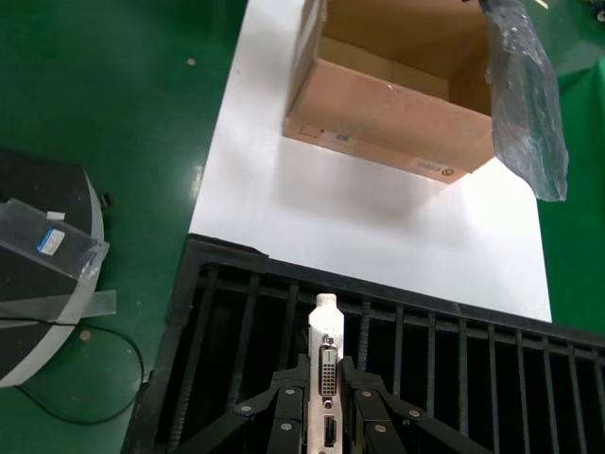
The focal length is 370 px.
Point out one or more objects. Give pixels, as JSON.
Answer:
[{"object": "bracket", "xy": [326, 363]}]

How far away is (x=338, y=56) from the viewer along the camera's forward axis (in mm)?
657

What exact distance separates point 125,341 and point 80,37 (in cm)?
105.5

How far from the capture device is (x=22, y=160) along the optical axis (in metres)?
0.869

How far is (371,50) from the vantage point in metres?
0.677

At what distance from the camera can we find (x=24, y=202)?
0.831 meters

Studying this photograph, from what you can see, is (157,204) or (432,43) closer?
(432,43)

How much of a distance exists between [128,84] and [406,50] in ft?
3.353

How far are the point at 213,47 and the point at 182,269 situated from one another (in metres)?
1.382

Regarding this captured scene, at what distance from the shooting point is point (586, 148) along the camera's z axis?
3.030 ft

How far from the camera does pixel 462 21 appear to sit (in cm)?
59.7

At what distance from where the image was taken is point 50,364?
955 mm

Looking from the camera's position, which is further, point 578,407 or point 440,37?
point 440,37

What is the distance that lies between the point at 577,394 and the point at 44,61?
160.0 centimetres

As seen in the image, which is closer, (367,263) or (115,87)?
(367,263)

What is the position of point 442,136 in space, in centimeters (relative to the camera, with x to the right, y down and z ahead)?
(19.4, -13.0, 51.7)

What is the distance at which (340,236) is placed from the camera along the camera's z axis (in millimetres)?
541

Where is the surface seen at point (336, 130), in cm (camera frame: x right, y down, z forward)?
(4.5, -14.3, 53.4)
